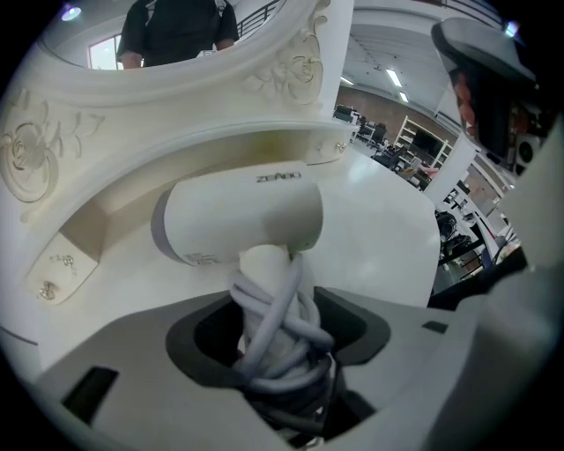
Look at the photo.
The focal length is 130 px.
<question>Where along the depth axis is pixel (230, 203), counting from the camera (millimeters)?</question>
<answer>Somewhere near 67 mm.</answer>
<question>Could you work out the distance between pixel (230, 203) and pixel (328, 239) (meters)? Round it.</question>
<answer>Around 0.12 m.</answer>
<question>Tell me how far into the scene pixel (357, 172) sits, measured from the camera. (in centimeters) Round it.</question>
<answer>Somewhere near 28 cm.</answer>
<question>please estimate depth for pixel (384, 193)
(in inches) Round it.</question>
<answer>9 in from the camera.</answer>
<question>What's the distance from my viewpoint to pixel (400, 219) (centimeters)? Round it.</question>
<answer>I'd say 19 cm.</answer>
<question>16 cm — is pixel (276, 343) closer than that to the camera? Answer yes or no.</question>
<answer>yes</answer>
